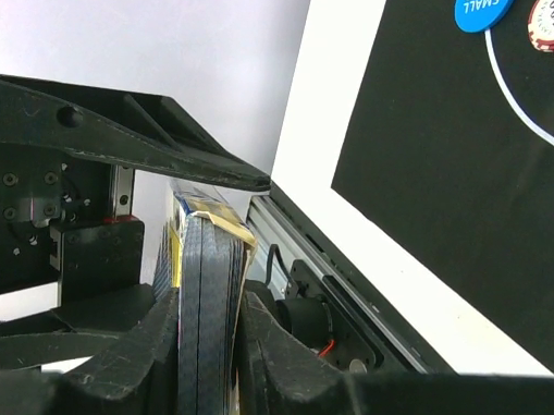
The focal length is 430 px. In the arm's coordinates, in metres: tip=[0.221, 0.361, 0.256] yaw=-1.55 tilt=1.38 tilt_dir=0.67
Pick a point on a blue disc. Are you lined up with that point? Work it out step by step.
Blue disc: at (480, 4)
Spot straight below the gripper: right of the picture
Offset right in the picture ≈ -0.100 m
Offset up in the picture ≈ 0.209 m
Picture right, in the arm's axes = (cos(yaw), sin(yaw)) = (cos(-1.55), sin(-1.55)) = (0.021, -1.000)
Picture up, in the arm's axes = (-sin(yaw), cos(yaw)) = (1.000, 0.021)
Move = offset right · picture right + offset up · picture up = -0.100 · (0.021, -1.000) + 0.209 · (1.000, 0.021) = (0.207, 0.104) m
Goal = tip + move = (0.221, 0.361) + (0.207, 0.104) = (0.428, 0.465) m
Distance to move = √(0.207² + 0.104²) = 0.232 m
Lined up (within 0.02 m)? 0.232 ≥ 0.02, so no
